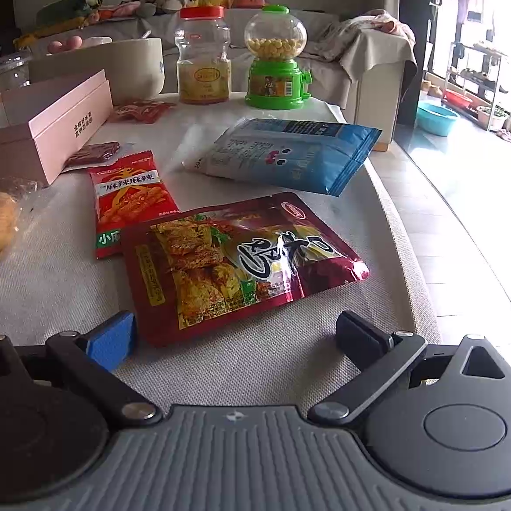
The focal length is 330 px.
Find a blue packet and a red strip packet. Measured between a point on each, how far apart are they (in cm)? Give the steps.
Blue packet: pixel (300, 155), depth: about 22.8 cm
Red strip packet: pixel (129, 191), depth: about 24.0 cm
Offset across the image: about 13.0 cm
Depth offset = 24.0 - 22.8 = 1.2 cm
Straight-line distance = sqrt(offset across the image^2 + depth offset^2) = sqrt(13.0^2 + 1.2^2) = 13.1 cm
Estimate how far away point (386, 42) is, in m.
1.212
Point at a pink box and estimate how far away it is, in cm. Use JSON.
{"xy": [24, 133], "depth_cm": 23.9}
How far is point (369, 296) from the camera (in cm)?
16.6
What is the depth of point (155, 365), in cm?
13.6
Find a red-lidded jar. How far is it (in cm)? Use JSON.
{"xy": [203, 38], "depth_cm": 39.7}
